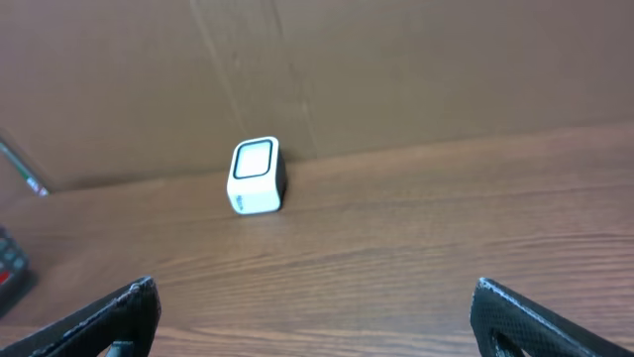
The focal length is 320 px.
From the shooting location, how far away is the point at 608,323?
0.299 m

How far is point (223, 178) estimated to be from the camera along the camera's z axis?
0.706 metres

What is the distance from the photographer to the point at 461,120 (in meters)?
0.579

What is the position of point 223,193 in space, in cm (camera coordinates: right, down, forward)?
(-18.5, 3.5, 65.5)

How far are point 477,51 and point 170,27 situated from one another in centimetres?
52.9

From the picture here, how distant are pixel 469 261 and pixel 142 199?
26.24 inches

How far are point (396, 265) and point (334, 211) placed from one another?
0.147 m

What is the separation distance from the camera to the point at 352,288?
40.0 cm

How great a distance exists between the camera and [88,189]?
0.840m

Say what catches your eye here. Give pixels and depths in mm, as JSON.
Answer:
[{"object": "brown cardboard wall", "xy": [396, 68], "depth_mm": 548}]

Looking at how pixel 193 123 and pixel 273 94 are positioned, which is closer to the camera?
pixel 273 94

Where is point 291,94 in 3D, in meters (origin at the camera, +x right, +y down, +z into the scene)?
(-0.042, -0.156, 0.610)

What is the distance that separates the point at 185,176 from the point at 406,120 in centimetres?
51.4

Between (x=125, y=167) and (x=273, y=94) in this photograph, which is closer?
(x=273, y=94)

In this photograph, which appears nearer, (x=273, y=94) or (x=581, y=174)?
(x=581, y=174)

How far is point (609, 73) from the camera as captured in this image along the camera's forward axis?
495 mm

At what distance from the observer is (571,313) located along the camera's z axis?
0.313 meters

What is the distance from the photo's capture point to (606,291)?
1.055 feet
